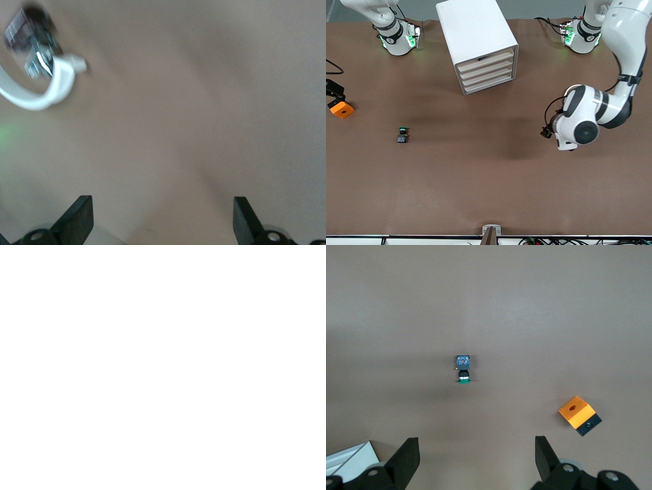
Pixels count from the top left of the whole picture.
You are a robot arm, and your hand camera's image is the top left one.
**Question:** Can you measure the small dark clip located at (30, 26) to pixel (85, 191)?
**Answer:** I get 0.258 metres.

**Question:** Can you measure pixel (217, 20) to pixel (275, 84)?
**Answer:** I get 0.077 metres.

**Question:** Can you measure pixel (223, 28) to pixel (234, 94)?
**Answer:** I get 0.061 metres.

**Question:** Can you measure pixel (156, 18) to pixel (311, 69)?
**Answer:** I get 0.146 metres.

**Question:** Pixel (311, 69): more than 0.1 metres from the lens or not?
**Answer:** yes

